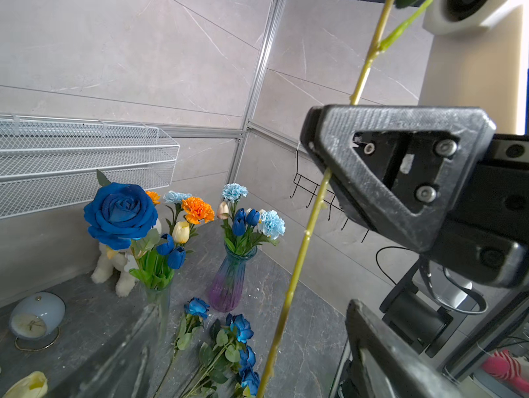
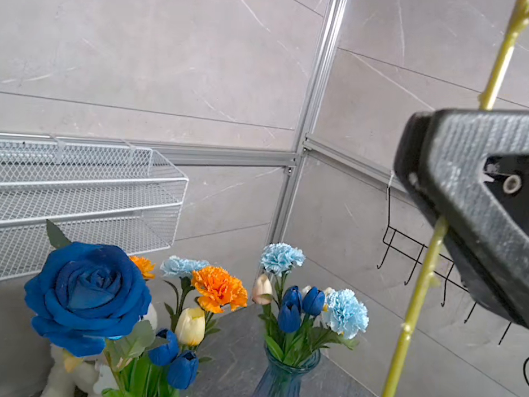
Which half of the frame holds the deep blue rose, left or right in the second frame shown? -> left
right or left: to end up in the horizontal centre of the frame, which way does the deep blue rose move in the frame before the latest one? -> right
